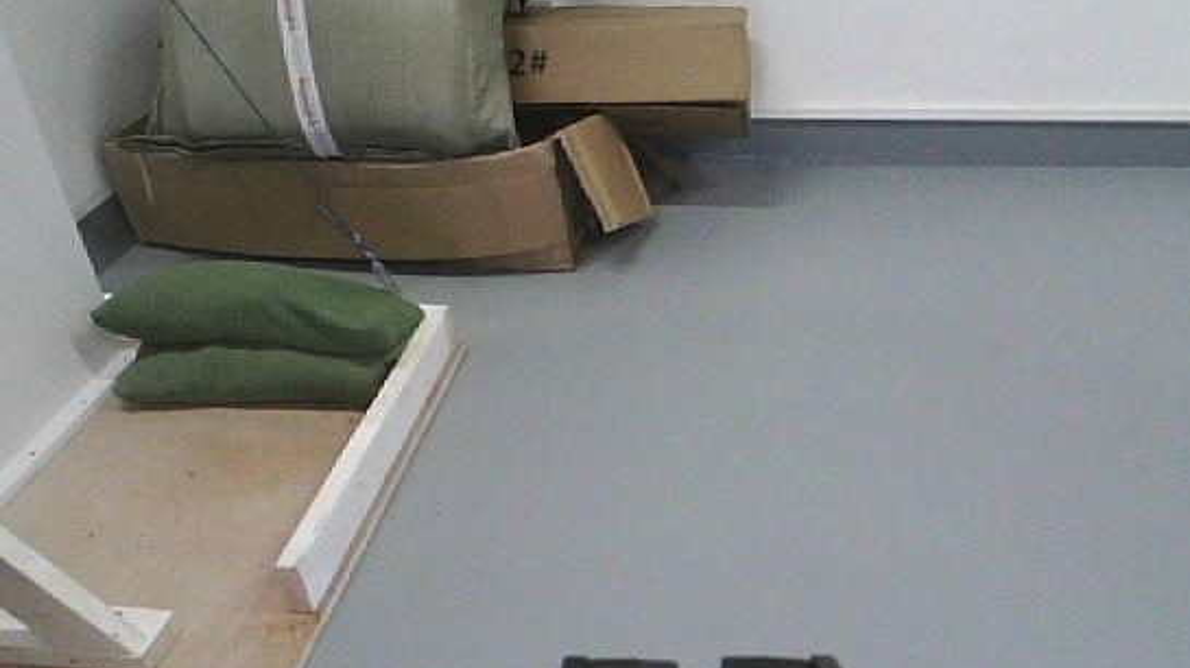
the green sack at column 215, row 300 how wide
[A] 0.13 metres [B] 0.26 metres [C] 0.53 metres [D] 0.06 metres

A

Next: overall length of the green sack at column 215, row 300.
[A] 0.47 metres [B] 0.15 metres [C] 0.08 metres [D] 0.26 metres

A

